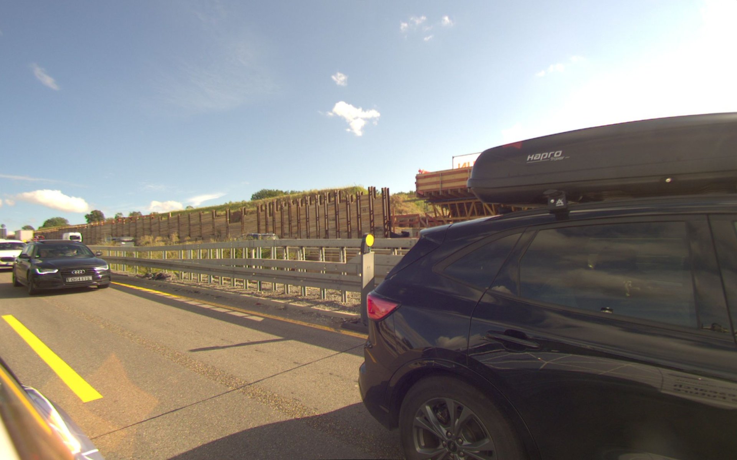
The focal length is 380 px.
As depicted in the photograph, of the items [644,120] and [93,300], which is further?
[93,300]

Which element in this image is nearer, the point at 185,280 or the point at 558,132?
the point at 558,132

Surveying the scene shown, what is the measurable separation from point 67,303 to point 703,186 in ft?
37.8

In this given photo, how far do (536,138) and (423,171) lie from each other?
24906 millimetres

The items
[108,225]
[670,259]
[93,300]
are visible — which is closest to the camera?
[670,259]

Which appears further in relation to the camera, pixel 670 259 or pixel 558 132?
pixel 558 132

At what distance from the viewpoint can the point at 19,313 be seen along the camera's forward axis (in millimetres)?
7850

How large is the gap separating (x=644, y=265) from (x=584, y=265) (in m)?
0.94

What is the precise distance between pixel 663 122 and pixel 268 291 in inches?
366

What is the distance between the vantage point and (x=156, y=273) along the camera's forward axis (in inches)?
562

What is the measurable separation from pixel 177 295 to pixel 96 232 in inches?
3047

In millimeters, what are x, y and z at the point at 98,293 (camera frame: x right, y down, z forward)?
(-7455, 1772, 10822)

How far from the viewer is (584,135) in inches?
79.6

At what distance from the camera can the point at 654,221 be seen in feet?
5.31

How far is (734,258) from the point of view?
65.1 inches

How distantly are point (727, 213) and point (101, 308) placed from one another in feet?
33.1

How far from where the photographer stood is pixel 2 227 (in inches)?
3082

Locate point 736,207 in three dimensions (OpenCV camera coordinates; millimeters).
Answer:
(1431, -77, 1468)

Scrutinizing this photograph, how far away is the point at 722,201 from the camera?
1.39 metres

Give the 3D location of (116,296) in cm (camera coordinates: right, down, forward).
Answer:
(-654, 174, 1017)

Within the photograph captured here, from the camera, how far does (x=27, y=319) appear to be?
23.8 feet

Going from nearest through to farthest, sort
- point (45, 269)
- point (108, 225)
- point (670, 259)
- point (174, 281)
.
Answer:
point (670, 259)
point (45, 269)
point (174, 281)
point (108, 225)

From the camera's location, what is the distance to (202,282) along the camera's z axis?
1200 centimetres
